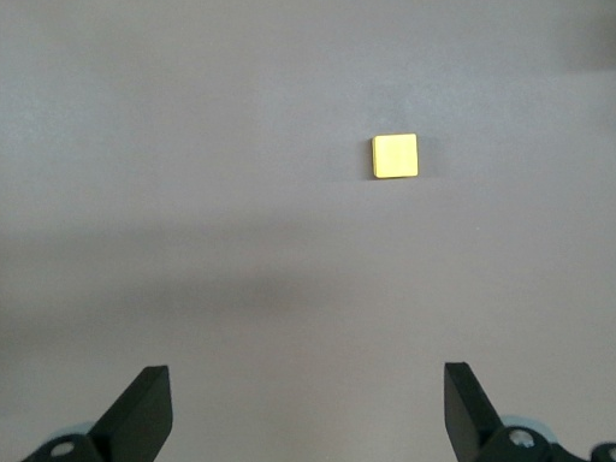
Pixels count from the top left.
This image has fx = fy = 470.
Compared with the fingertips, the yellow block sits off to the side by 0.083 m right.
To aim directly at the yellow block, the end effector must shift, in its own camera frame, up.
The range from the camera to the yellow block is 0.554 m.
